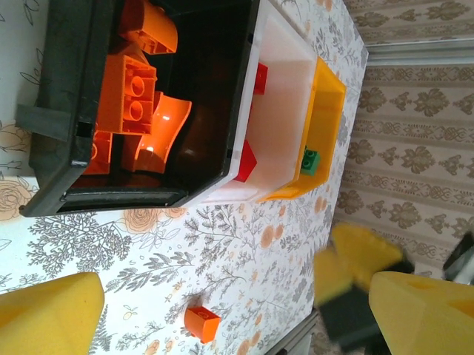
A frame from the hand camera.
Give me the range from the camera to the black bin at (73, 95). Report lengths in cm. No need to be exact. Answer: Roughly 13 cm from the viewpoint.
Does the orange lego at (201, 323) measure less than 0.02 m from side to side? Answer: nope
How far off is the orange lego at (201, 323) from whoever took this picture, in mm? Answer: The depth is 333 mm.
